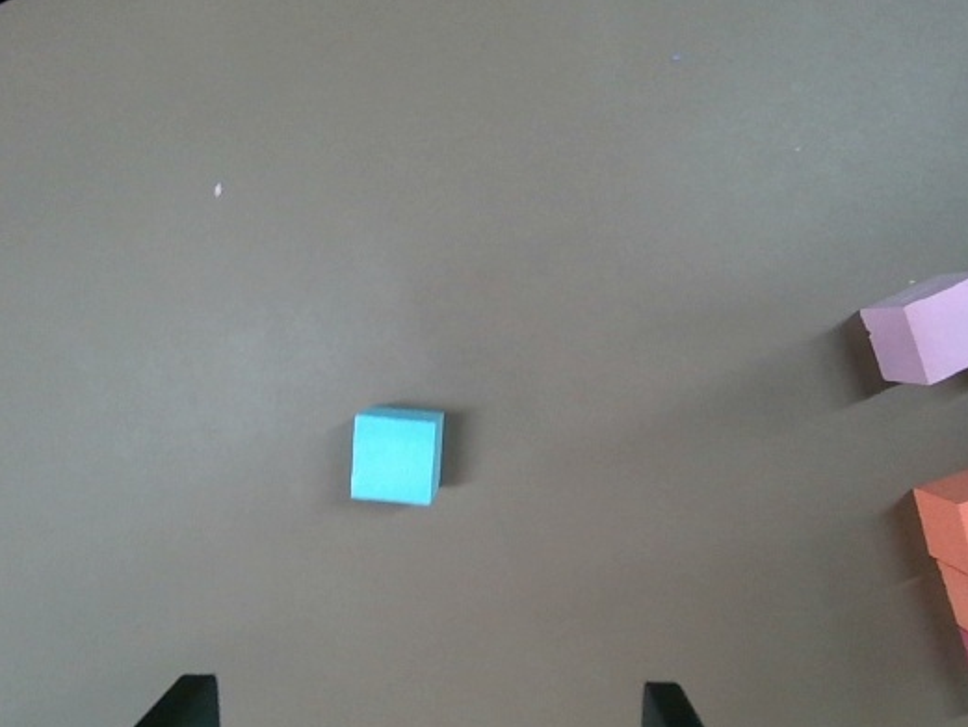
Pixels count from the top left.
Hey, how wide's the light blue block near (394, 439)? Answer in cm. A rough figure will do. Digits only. 6
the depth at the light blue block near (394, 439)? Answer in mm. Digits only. 519
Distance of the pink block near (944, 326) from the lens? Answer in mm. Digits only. 493
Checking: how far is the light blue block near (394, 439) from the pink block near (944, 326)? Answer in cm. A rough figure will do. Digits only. 39
